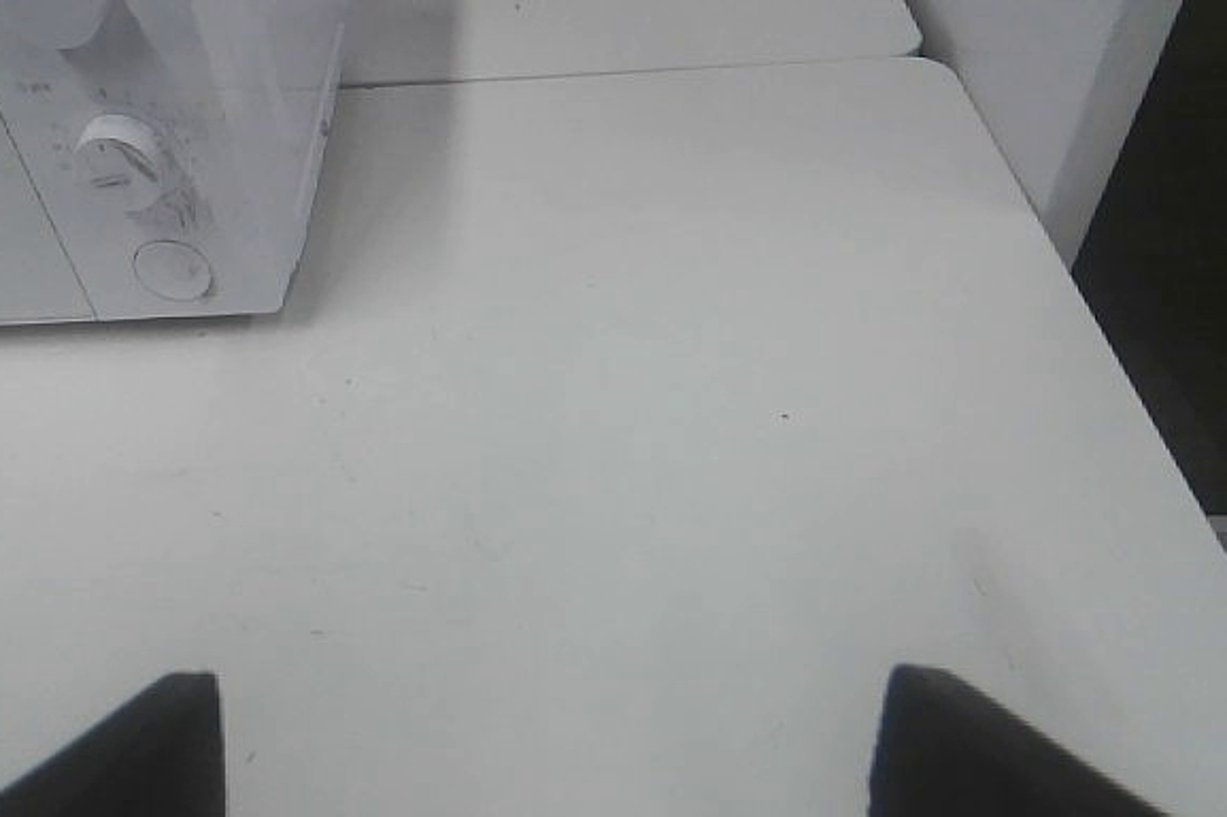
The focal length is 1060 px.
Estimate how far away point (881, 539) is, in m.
0.441
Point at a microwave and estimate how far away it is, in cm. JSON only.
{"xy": [83, 158], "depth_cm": 44.2}
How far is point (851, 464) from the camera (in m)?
0.468
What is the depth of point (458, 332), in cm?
53.6
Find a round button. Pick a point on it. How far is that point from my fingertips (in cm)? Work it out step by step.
Where the fingertips would meet: pixel (550, 745), depth ≈ 12.0 cm
Round button: pixel (173, 271), depth ≈ 50.5 cm
Ahead = object depth − fingertip depth = 50.5 − 12.0 = 38.5 cm
Right of the fingertips ≈ -17.8 cm
Down from the fingertips ≈ -12.5 cm
Distance = √(ahead² + right² + down²) = √(38.5² + (-17.8)² + (-12.5)²) = 44.2 cm
